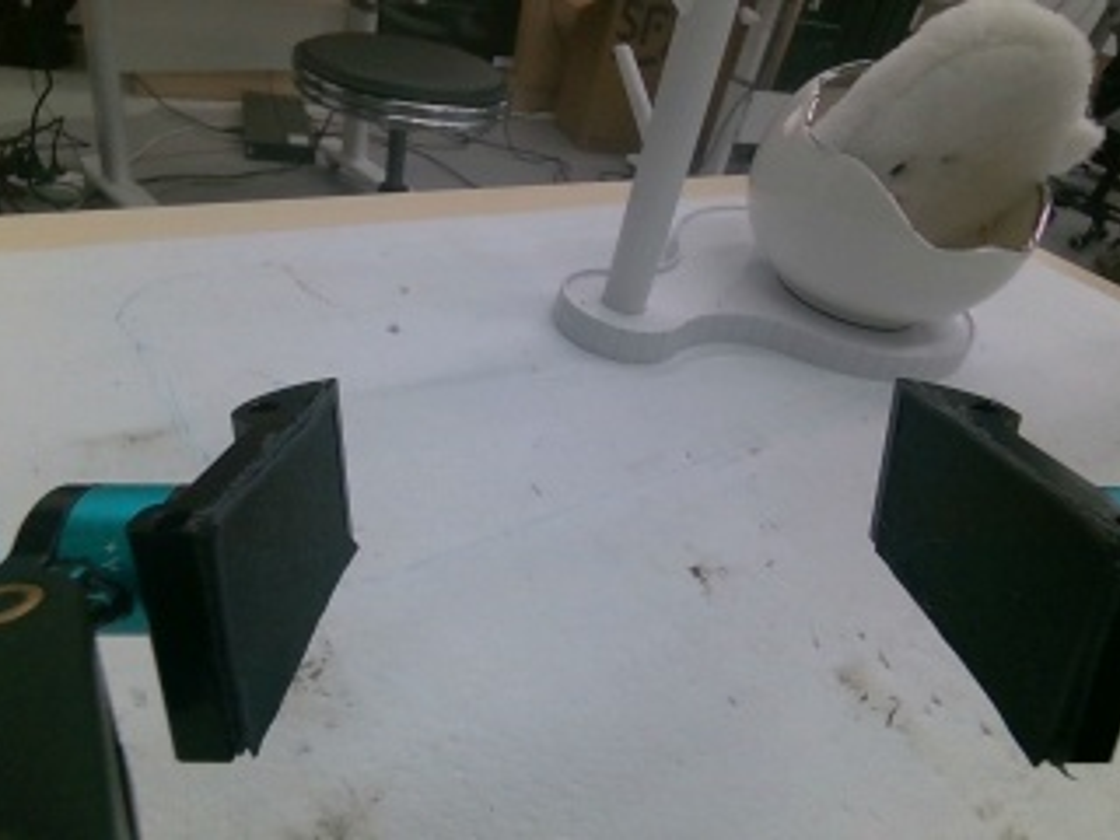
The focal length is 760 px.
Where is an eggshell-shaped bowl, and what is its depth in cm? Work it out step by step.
Position in the image: (859, 264)
Edges: (768, 136), (993, 291)
Size in the image = sqrt((993 - 768)**2 + (291 - 136)**2) = 273 px
Actual size ~ 12.3 cm
Distance = focal length * actual size / size in the image = 760 * 12.3 / 273 = 34.2 cm
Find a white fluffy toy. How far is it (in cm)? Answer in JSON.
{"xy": [960, 117], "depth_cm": 31.5}
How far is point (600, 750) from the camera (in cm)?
17.8
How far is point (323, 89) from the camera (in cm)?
101.5
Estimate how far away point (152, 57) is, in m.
1.591
